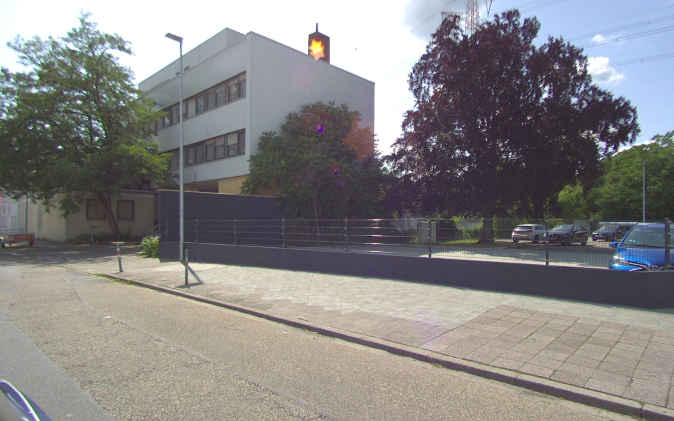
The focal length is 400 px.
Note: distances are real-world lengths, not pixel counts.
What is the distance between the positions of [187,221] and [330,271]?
9826 mm

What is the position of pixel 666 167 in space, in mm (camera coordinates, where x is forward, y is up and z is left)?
(58619, 6350, -49644)

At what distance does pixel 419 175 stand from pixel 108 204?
22.5m

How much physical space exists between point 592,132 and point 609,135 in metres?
2.87

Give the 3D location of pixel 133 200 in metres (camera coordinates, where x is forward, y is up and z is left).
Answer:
(32.24, 0.80, 16.17)

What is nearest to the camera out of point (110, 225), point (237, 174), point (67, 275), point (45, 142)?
point (67, 275)

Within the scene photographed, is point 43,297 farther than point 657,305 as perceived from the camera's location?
Yes

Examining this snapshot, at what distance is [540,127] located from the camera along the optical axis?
988 inches

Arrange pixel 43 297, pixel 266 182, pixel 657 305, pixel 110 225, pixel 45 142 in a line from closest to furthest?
pixel 657 305 → pixel 43 297 → pixel 266 182 → pixel 45 142 → pixel 110 225

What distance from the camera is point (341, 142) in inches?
1002

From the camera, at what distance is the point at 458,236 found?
3275cm

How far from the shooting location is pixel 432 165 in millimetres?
23629

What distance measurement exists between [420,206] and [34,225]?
34.4m

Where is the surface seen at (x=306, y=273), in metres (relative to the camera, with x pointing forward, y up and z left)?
(11.36, -1.73, 0.87)

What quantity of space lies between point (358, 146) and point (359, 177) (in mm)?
2409

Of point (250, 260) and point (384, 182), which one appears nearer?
point (250, 260)

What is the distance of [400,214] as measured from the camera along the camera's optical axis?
26.5m

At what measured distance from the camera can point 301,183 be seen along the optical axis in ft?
84.4

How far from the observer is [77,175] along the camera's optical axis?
21.6m

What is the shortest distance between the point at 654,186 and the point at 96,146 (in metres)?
72.7

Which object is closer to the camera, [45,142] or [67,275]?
[67,275]

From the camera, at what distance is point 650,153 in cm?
6282

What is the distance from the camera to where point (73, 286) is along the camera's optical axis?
33.2 ft
